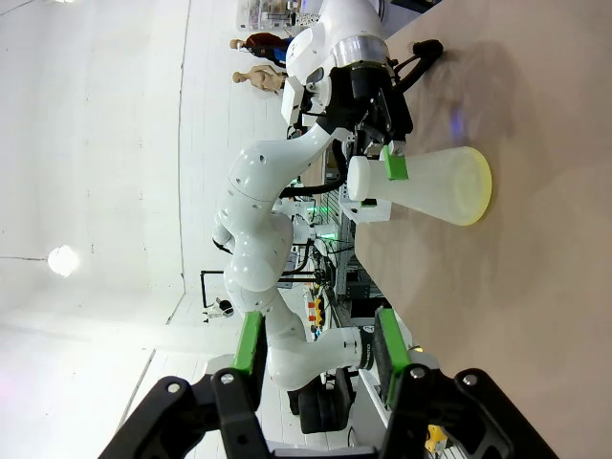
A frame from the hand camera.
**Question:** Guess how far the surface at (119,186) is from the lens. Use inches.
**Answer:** 147.5in.

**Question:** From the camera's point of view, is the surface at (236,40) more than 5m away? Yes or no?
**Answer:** No.

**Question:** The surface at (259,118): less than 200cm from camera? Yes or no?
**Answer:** No.

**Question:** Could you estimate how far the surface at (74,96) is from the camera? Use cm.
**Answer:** 329.8cm.

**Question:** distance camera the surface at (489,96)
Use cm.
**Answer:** 37.5cm.

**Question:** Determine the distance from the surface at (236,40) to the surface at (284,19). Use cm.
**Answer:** 61.8cm.

